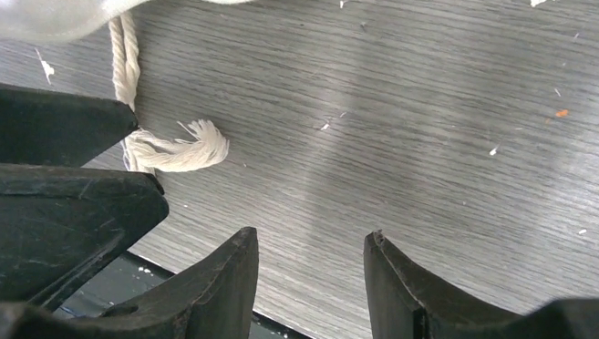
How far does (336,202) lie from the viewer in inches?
7.85

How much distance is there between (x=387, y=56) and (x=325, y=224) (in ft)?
0.287

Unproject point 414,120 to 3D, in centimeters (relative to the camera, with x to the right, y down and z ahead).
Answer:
(5.2, -2.2, 17.9)

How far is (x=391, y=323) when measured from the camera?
0.297ft

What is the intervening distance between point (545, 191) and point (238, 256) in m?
0.132

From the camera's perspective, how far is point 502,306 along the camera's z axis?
0.175 metres

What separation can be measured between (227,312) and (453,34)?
0.143 metres

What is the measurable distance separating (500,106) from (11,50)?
301 millimetres

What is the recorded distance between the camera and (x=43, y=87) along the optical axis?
267 mm

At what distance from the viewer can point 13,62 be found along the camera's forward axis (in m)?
0.274

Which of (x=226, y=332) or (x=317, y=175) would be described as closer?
(x=226, y=332)

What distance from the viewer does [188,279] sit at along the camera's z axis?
0.096 meters

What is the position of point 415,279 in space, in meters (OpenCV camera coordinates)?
(0.028, 0.027, 0.094)

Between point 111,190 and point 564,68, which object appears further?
point 564,68

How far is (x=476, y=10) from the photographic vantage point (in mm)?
162

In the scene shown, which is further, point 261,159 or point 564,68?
point 261,159

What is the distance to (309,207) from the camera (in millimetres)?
206
